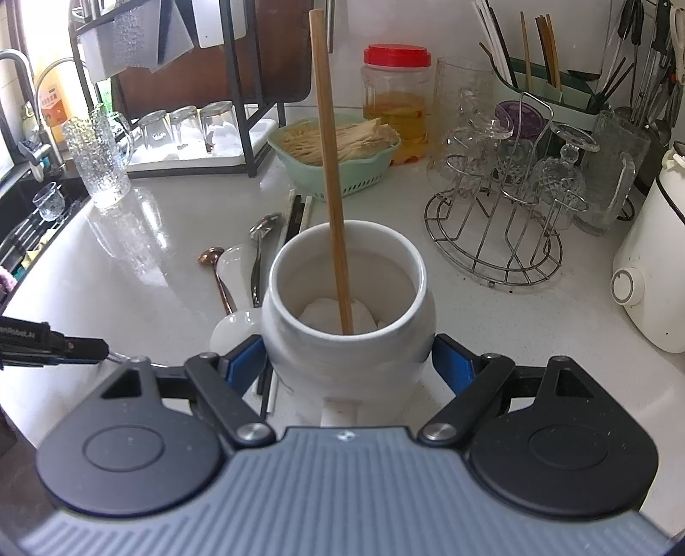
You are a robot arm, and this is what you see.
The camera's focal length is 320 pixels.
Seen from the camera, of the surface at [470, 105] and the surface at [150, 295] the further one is the surface at [470, 105].
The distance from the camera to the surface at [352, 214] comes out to 14.1 inches.
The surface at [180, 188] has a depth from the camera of 16.3 inches.
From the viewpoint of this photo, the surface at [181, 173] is 17.1 inches away.
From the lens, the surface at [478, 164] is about 12.0 inches away.
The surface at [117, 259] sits 12.4 inches from the camera.
